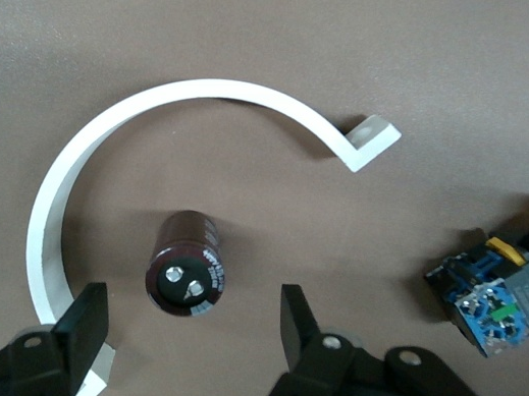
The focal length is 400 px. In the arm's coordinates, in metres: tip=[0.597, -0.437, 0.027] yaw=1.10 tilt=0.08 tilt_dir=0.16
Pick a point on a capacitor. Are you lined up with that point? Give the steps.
Capacitor: at (187, 264)
Spot straight below the gripper: (194, 279)
Gap right in the image ~ -0.002 m
Gap up in the image ~ 0.027 m
Image right, in the arm's axes = (cos(yaw), sin(yaw)) = (cos(1.10), sin(1.10)) = (0.454, 0.891)
Image up, in the arm's axes = (-sin(yaw), cos(yaw)) = (-0.891, 0.454)
Move = gap right * image right + gap up * image up = -0.002 * (0.454, 0.891) + 0.027 * (-0.891, 0.454) = (-0.025, 0.010) m
New position = tip + move = (0.597, -0.437) + (-0.025, 0.010) = (0.572, -0.427) m
Distance to move = sqrt((-0.025)**2 + 0.010**2) = 0.027 m
Lined up (within 0.02 m)? 0.027 >= 0.02, so no
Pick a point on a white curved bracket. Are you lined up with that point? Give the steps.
White curved bracket: at (98, 129)
Spot straight below the gripper: (194, 279)
Gap right in the image ~ -0.036 m
Gap up in the image ~ 0.078 m
Image right, in the arm's axes = (cos(yaw), sin(yaw)) = (cos(1.10), sin(1.10)) = (0.454, 0.891)
Image up, in the arm's axes = (-sin(yaw), cos(yaw)) = (-0.891, 0.454)
Move = gap right * image right + gap up * image up = -0.036 * (0.454, 0.891) + 0.078 * (-0.891, 0.454) = (-0.086, 0.003) m
New position = tip + move = (0.597, -0.437) + (-0.086, 0.003) = (0.511, -0.434) m
Distance to move = sqrt((-0.086)**2 + 0.003**2) = 0.086 m
Lined up (within 0.02 m)? 0.086 >= 0.02, so no
